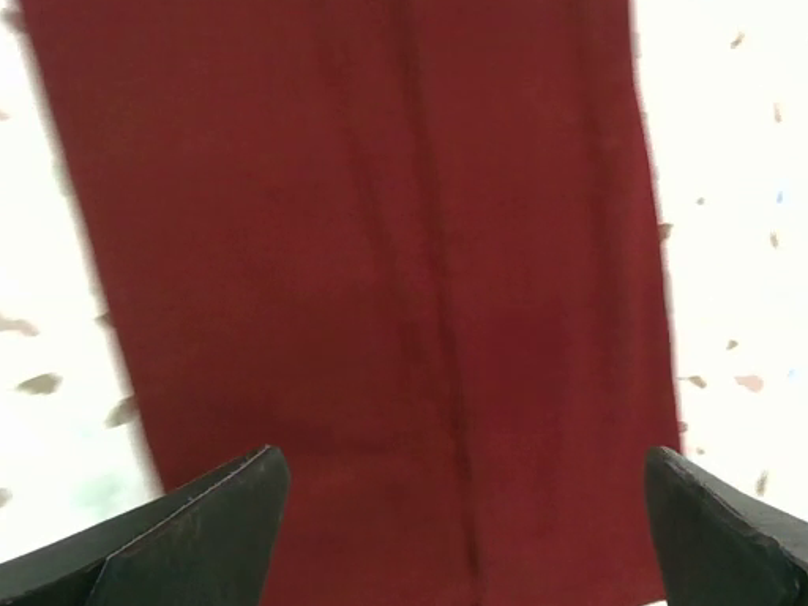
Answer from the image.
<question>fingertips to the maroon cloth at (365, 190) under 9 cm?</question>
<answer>No.</answer>
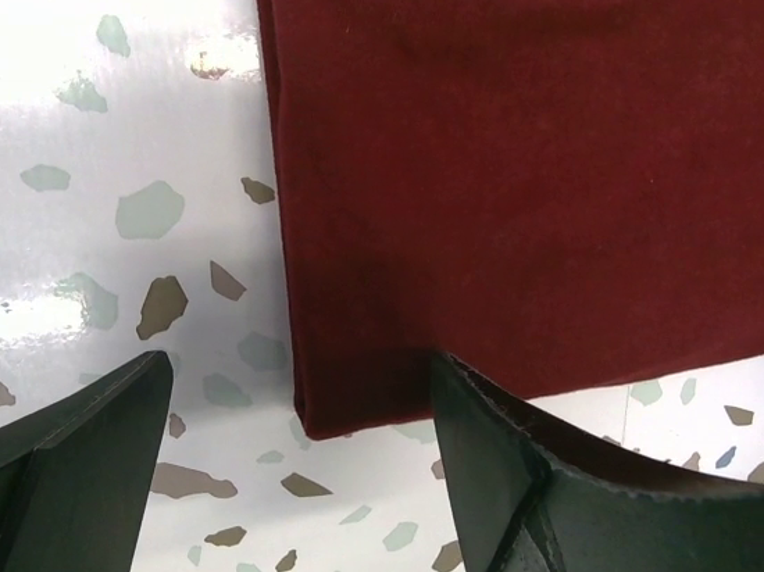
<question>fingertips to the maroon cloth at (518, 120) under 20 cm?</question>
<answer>Yes.</answer>
